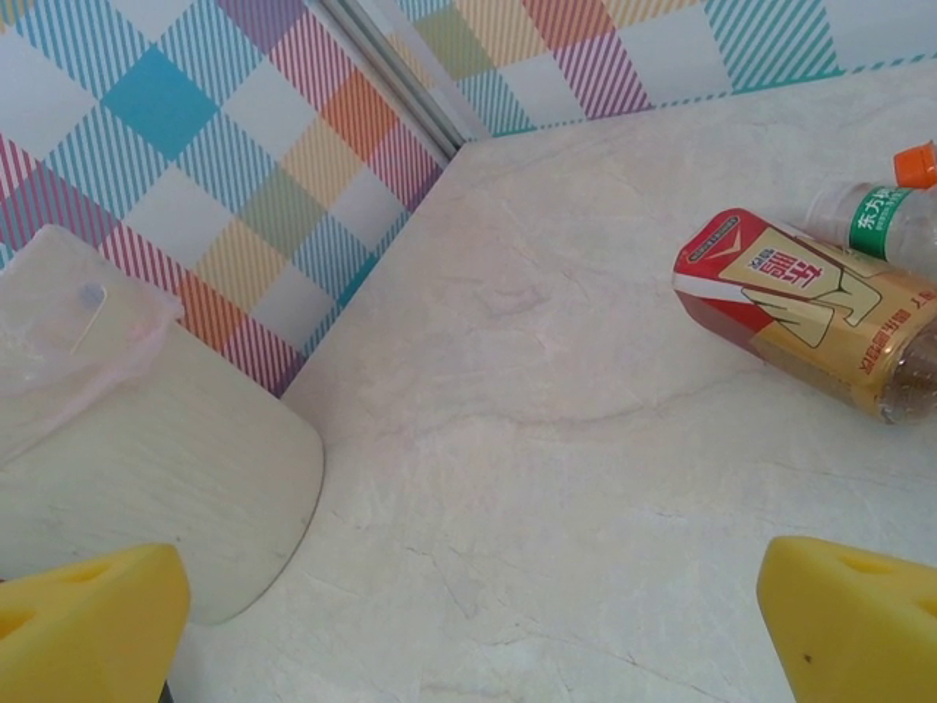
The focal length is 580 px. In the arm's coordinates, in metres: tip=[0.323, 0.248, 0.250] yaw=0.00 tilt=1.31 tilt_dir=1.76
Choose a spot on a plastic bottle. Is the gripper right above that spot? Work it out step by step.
Plastic bottle: pixel (844, 321)
Going straight down, the gripper lands: below the image
Error right in the image ≈ 0.093 m
Error up in the image ≈ 0.156 m
Image right, in the arm's axes = (cos(yaw), sin(yaw)) = (cos(0.00), sin(0.00)) = (1.000, 0.000)
Image up, in the arm's axes = (-sin(yaw), cos(yaw)) = (0.000, 1.000)
Move = error right × image right + error up × image up = 0.093 × (1.000, 0.000) + 0.156 × (0.000, 1.000) = (0.093, 0.156) m
New position = tip + move = (0.323, 0.248) + (0.093, 0.156) = (0.416, 0.404) m
Distance to move = √(0.093² + 0.156²) = 0.182 m
Lined up (within 0.02 m)? 0.182 ≥ 0.02, so no
